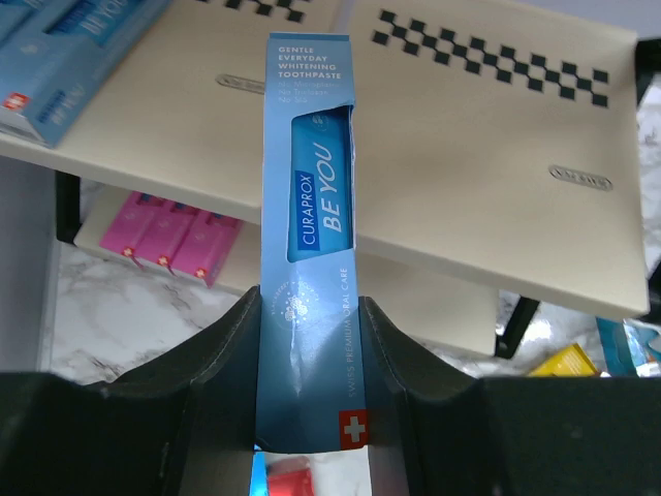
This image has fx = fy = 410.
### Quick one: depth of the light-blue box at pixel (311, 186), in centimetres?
14.7

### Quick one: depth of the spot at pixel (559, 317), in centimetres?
48.1

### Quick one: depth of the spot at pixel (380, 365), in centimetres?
8.4

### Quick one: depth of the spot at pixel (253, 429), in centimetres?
11.1

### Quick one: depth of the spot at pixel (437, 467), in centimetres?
4.5

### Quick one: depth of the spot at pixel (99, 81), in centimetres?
25.7

